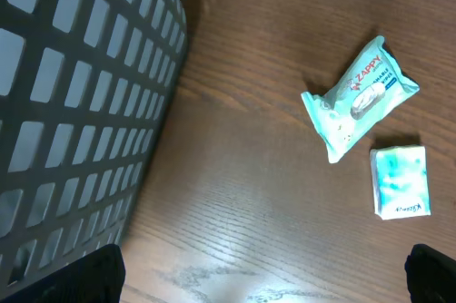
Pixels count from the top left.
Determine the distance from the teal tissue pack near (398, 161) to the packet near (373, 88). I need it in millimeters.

81 millimeters

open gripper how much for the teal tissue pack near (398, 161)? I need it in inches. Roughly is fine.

2 inches

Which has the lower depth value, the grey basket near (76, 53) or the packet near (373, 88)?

the grey basket

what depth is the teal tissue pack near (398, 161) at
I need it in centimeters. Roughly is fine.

31 centimeters

